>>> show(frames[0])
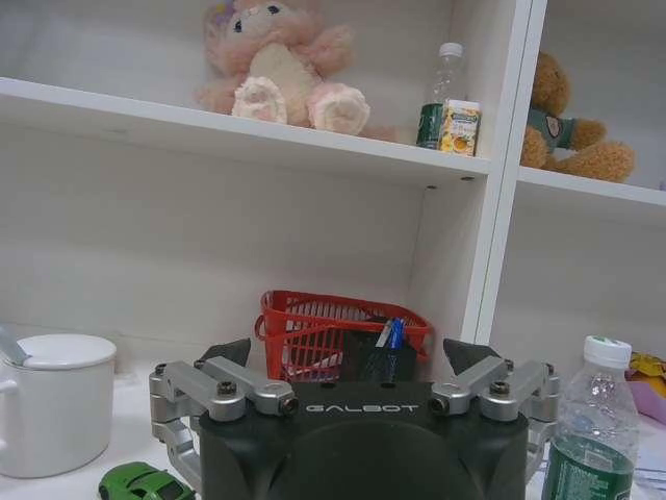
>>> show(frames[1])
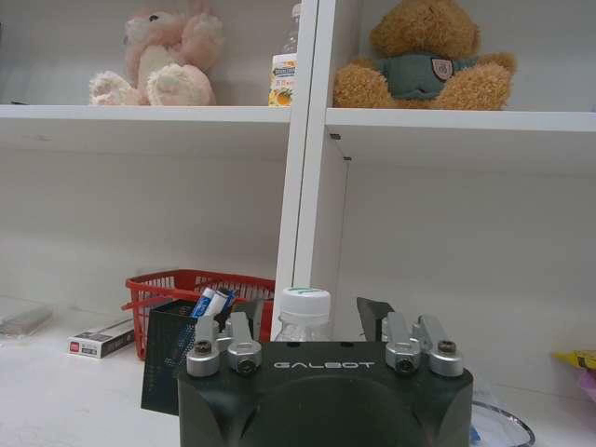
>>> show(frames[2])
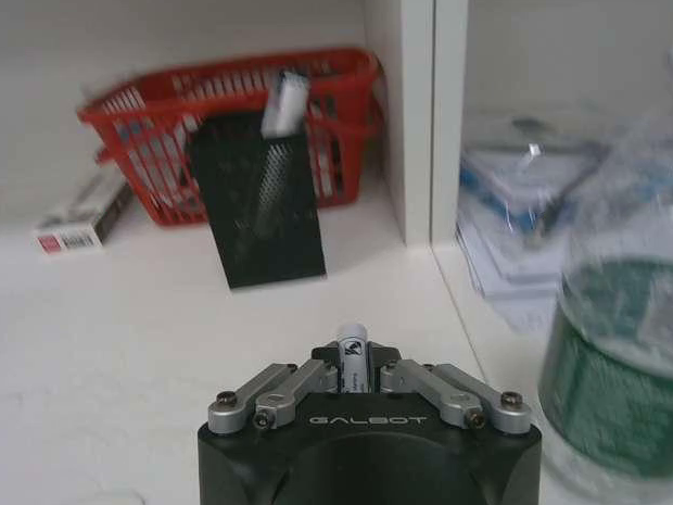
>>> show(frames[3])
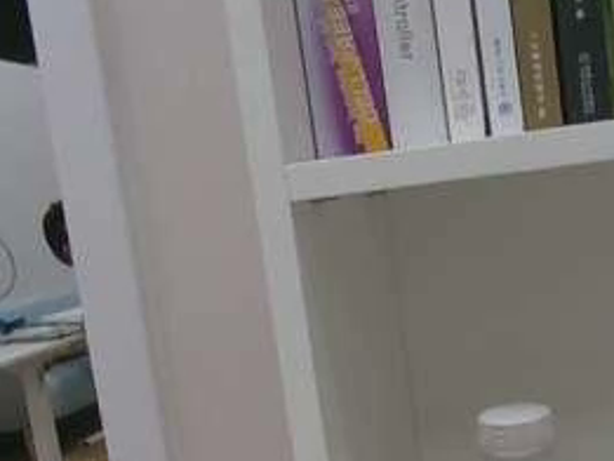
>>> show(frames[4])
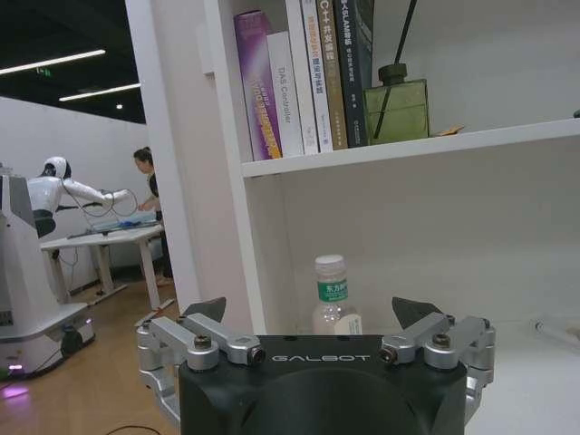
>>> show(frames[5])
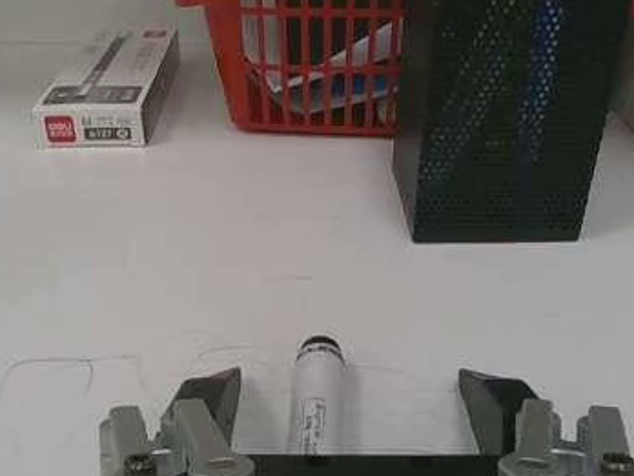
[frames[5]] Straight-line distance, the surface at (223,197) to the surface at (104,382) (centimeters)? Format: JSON {"value_cm": 12.5}
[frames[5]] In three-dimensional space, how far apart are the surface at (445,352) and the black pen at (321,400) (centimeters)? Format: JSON {"value_cm": 5.6}
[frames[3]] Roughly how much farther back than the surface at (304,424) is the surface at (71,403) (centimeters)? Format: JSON {"value_cm": 392.8}
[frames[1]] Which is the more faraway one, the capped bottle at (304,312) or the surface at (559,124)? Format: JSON {"value": "surface at (559,124)"}
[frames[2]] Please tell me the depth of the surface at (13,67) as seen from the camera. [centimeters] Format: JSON {"value_cm": 46.2}
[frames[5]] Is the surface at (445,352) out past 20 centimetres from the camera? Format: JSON {"value": true}
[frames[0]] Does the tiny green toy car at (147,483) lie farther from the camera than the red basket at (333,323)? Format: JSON {"value": false}
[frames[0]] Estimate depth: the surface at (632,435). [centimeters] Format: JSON {"value_cm": 31.6}
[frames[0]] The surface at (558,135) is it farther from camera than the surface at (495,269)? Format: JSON {"value": true}
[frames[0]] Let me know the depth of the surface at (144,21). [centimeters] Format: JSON {"value_cm": 66.3}
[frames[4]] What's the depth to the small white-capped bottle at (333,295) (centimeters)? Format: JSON {"value_cm": 48.2}
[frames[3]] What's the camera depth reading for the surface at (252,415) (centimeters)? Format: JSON {"value_cm": 74.7}
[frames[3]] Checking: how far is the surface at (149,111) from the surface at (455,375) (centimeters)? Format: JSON {"value_cm": 31.5}
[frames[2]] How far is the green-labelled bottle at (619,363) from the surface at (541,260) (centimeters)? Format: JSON {"value_cm": 16.4}
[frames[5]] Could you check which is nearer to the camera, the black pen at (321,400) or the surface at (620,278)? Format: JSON {"value": "black pen at (321,400)"}
